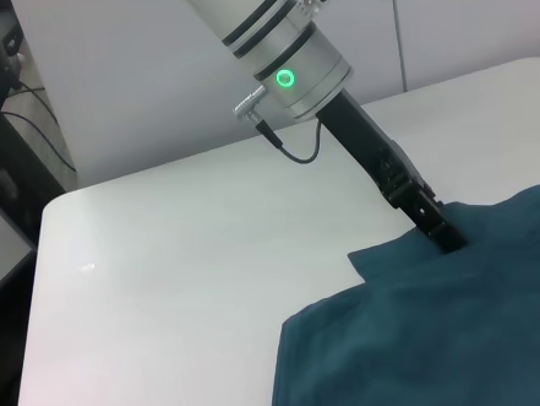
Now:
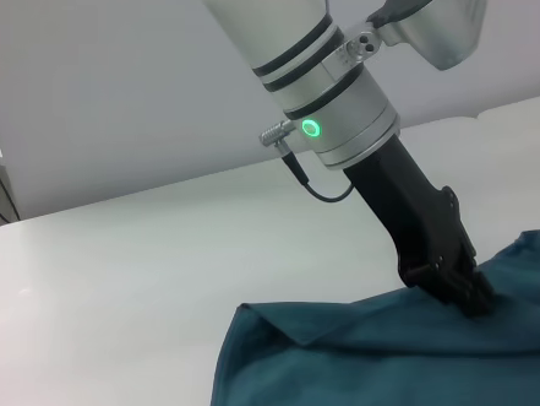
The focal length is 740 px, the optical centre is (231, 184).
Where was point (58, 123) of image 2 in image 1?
[110, 89]
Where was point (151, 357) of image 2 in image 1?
[213, 340]
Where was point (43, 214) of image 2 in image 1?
[102, 179]
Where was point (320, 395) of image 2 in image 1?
[387, 385]
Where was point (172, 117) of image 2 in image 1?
[225, 76]
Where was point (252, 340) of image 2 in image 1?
[315, 322]
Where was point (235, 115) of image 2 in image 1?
hidden
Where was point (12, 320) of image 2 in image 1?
[76, 299]
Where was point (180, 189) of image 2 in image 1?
[237, 151]
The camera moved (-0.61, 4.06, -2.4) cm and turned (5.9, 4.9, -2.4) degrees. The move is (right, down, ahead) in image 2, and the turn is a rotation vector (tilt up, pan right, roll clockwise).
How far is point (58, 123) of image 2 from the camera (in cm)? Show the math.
In image 1: (110, 89)
Lens distortion: small
Corrected for the turn = (110, 89) rotated by (-5.9, -4.9, 2.4) degrees = (48, 158)
Shift in y = 158 - 123 = 35 px
Pixels from centre = 158 - 184 = -26 px
Depth = (focal length * move down - pixels from centre * move ahead) / shift = (740 * 4.06 - (-26) * (-2.4)) / 35 = (3004.4 - 62.4) / 35 = 2942 / 35 = 84.1 cm
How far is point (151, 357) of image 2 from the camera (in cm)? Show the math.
In image 1: (213, 340)
Lens distortion: small
Corrected for the turn = (213, 340) rotated by (-5.9, -4.9, 2.4) degrees = (140, 421)
Shift in y = 421 - 357 = 64 px
Pixels from centre = 421 - 184 = 237 px
Depth = (focal length * move down - pixels from centre * move ahead) / shift = (740 * 4.06 - 237 * (-2.4)) / 64 = (3004.4 - (-568.8)) / 64 = 3573.2 / 64 = 55.8 cm
